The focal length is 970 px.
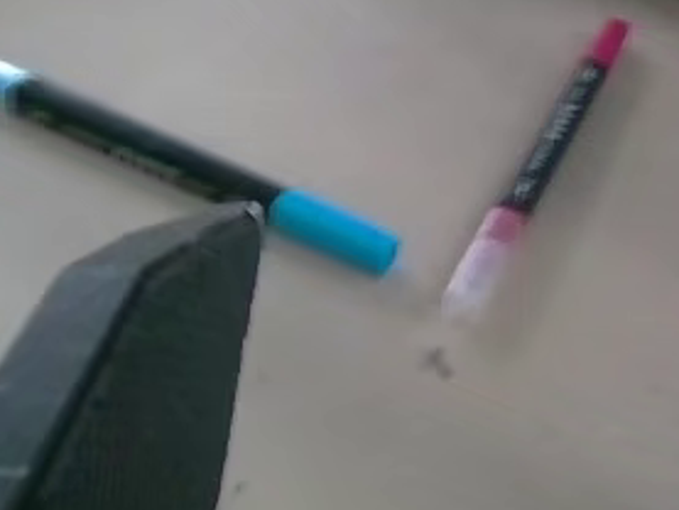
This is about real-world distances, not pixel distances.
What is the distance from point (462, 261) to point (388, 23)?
106mm

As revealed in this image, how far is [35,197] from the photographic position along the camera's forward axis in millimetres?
236

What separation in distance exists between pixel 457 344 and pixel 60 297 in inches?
5.70

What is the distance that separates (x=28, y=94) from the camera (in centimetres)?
25.5

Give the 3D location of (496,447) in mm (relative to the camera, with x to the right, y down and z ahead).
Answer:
(32, 39, 196)

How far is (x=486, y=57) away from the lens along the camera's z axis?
29.8cm

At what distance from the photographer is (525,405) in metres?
0.203

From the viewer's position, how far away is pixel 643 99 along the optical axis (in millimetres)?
292

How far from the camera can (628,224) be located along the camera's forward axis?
24.8 centimetres

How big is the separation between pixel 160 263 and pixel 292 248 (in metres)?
0.149

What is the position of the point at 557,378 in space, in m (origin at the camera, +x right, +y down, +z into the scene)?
(0.048, 0.027, 0.210)

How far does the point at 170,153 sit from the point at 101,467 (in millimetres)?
179

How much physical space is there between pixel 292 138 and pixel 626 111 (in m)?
0.103

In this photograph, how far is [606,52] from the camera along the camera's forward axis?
29.6 centimetres

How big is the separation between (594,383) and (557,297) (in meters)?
0.026

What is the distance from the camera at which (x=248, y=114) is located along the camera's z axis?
0.265 meters

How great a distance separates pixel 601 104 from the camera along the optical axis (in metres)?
0.287

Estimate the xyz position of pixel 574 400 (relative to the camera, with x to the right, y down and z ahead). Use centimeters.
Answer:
(5.1, 3.1, 20.5)
